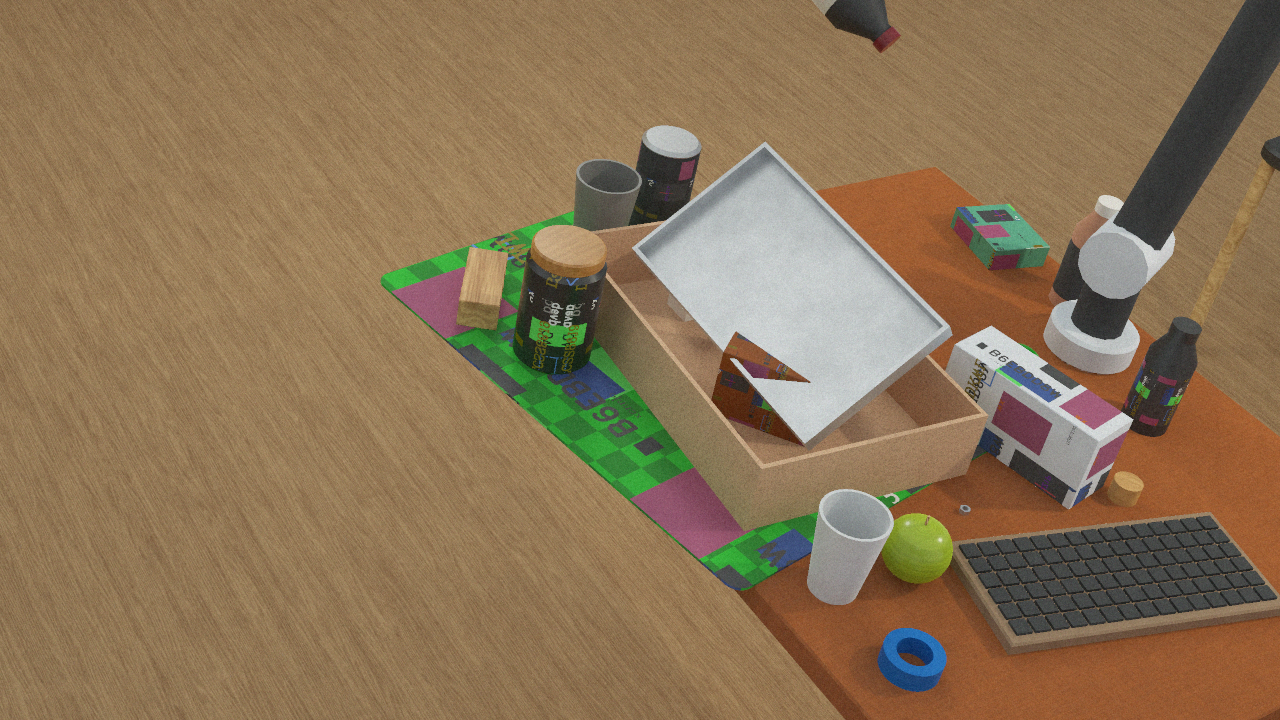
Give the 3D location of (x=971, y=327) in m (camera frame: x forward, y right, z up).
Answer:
(1.819, 0.369, 0.036)

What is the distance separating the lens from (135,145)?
10.313ft

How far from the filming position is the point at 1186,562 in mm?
1534

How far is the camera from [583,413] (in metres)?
1.576

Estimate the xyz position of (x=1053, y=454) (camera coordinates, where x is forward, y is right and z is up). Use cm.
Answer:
(157.7, 39.9, -9.1)

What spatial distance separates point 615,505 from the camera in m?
2.559

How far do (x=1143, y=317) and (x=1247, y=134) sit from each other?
103.4cm

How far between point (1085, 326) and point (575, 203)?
570 mm

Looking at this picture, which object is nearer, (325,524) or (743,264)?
(743,264)

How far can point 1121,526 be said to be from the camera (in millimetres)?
1557

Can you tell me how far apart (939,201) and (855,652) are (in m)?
0.809

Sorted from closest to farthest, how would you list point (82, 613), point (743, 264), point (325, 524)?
point (743, 264) < point (82, 613) < point (325, 524)

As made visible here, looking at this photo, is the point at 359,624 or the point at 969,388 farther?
the point at 359,624

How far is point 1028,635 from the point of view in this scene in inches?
55.89

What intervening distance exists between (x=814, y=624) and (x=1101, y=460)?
363 millimetres

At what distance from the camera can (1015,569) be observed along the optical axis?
1481 mm

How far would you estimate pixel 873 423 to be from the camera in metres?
1.638
